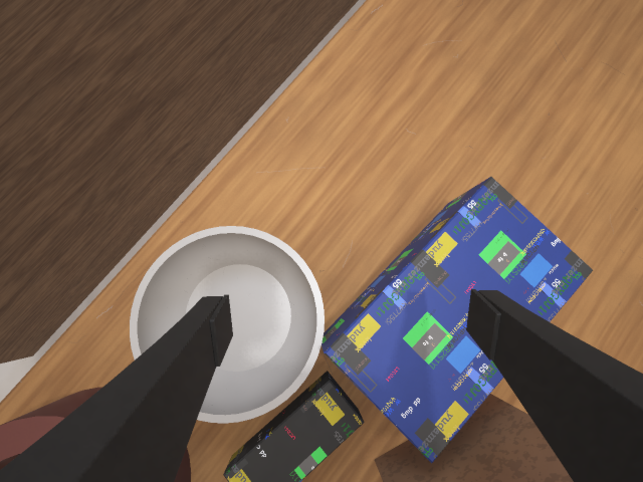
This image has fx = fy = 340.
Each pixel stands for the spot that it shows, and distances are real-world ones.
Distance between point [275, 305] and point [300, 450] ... 0.078 m
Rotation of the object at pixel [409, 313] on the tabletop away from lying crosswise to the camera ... 45°
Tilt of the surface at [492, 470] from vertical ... 0°
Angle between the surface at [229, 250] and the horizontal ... 52°
